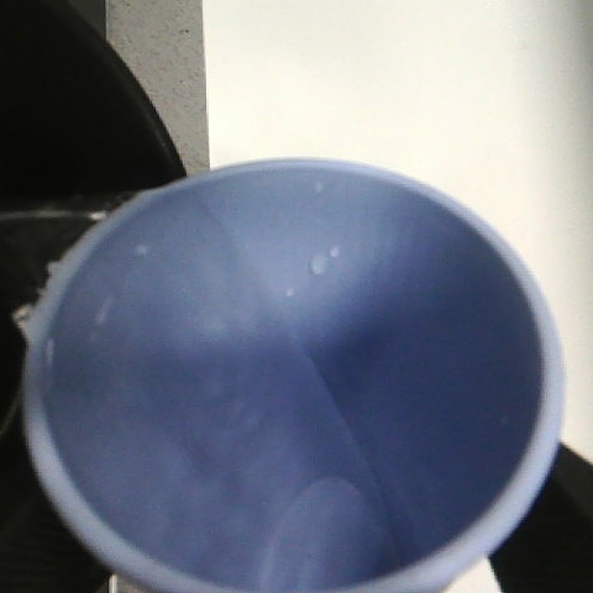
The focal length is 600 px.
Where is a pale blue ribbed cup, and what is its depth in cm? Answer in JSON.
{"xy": [294, 367], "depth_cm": 16.0}
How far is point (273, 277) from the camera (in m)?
0.15
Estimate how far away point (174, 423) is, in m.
0.14
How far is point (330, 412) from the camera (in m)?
0.16
